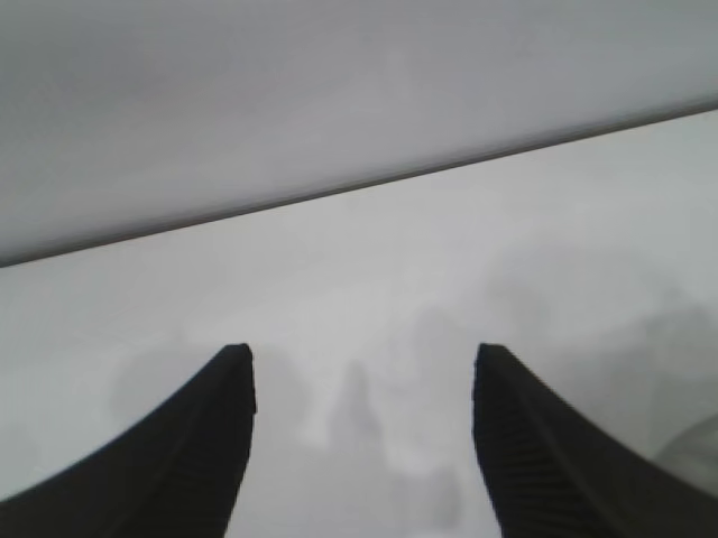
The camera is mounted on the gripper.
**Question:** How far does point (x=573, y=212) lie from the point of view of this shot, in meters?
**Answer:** ~0.324 meters

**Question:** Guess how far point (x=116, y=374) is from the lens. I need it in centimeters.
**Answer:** ~26.8 centimeters

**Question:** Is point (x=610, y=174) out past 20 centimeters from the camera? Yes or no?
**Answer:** yes

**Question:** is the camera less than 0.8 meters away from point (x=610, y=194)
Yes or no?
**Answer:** yes

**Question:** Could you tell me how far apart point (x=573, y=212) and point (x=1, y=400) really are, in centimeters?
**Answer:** ~29.8 centimeters

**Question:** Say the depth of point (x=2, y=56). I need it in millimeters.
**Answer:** ~177 millimeters

